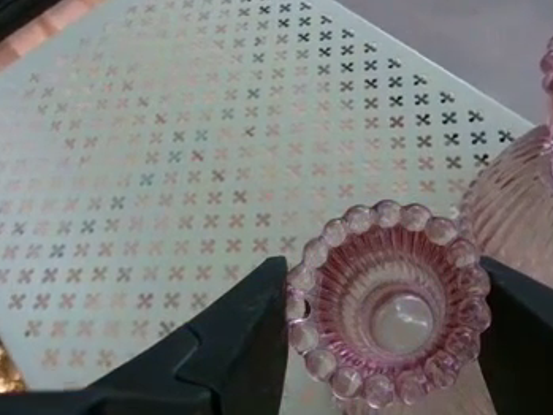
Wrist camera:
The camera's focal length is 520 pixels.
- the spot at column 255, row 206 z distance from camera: 22.4 cm
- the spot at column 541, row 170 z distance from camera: 14.3 cm
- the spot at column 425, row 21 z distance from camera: 157.9 cm
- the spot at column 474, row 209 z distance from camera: 17.3 cm
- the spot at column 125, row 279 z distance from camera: 22.3 cm
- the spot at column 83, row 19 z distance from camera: 31.0 cm
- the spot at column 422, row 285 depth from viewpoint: 9.7 cm
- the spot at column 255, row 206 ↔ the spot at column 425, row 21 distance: 155.6 cm
